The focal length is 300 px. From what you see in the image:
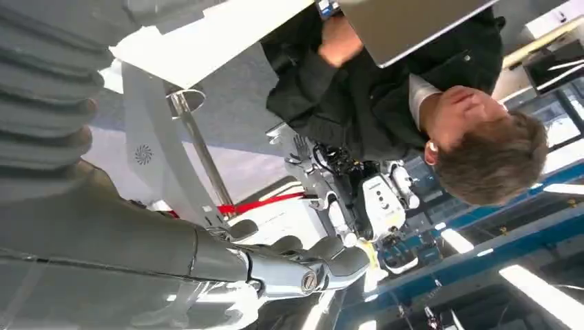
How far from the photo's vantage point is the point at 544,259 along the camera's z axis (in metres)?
3.133

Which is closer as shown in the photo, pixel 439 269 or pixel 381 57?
pixel 381 57

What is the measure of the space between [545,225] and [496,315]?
1.258 meters

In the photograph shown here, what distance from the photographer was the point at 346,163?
2.031 meters

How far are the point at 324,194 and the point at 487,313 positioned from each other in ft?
7.671

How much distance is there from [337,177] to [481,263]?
2635 mm

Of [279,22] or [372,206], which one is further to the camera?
[372,206]

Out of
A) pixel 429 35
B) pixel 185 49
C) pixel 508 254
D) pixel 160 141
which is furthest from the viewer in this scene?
pixel 508 254

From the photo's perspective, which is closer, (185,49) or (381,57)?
(381,57)

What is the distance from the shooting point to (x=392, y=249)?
6.478ft

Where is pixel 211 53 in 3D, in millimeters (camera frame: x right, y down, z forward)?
(-144, -202, 527)

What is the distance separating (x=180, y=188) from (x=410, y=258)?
148.4 cm

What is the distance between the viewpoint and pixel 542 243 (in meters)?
3.311

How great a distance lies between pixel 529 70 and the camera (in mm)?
2338

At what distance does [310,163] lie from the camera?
6.587ft

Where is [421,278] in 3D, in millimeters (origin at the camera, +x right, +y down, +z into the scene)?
(1605, 1391, 3691)

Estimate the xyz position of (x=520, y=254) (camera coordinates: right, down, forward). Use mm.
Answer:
(2623, 996, 3382)

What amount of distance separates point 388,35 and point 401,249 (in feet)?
6.551

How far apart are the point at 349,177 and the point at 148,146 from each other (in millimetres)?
1251

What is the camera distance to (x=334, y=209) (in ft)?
6.301

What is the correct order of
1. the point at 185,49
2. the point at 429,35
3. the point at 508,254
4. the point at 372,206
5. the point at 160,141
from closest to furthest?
1. the point at 429,35
2. the point at 185,49
3. the point at 160,141
4. the point at 372,206
5. the point at 508,254

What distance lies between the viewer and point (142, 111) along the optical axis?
1.359 metres

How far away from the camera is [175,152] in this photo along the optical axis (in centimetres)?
138.8
